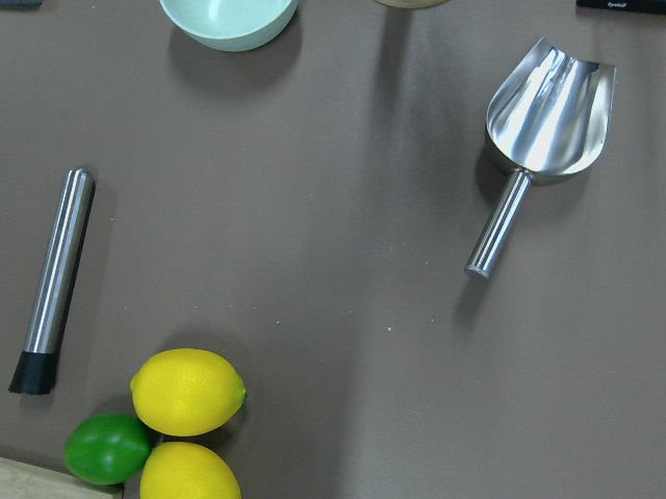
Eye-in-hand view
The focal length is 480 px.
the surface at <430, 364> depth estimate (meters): 0.404
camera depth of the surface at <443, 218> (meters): 0.426
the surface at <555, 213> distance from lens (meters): 0.418
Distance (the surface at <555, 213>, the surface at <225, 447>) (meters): 0.347
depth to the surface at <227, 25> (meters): 0.478
